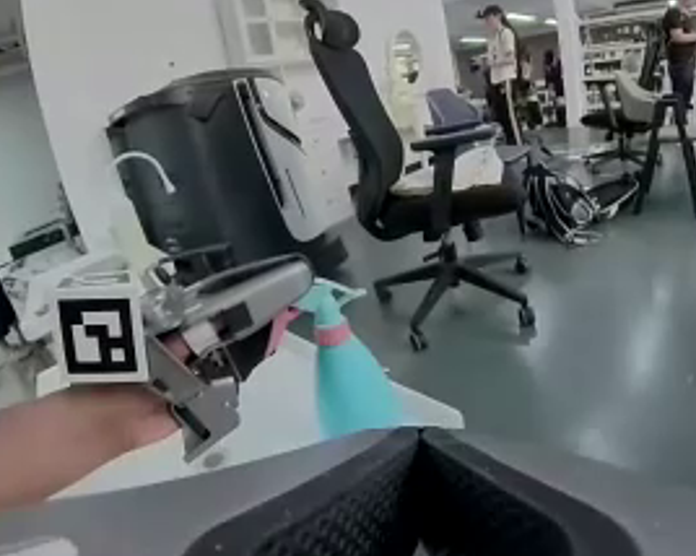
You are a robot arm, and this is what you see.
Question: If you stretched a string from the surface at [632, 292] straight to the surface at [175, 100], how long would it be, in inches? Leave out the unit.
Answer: 74

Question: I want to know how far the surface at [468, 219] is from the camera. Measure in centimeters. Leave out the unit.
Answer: 121

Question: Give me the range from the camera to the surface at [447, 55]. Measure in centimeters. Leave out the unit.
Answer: 419

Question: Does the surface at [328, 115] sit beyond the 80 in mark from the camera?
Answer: yes

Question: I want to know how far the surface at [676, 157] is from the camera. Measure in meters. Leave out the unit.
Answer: 2.54

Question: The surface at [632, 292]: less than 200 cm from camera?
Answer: yes

